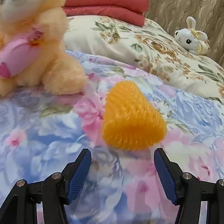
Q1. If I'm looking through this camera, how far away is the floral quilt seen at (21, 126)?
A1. 137 mm.

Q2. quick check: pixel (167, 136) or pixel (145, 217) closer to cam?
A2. Pixel (145, 217).

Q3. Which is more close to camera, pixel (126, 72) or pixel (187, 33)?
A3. Pixel (126, 72).

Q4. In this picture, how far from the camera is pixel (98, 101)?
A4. 192 mm.

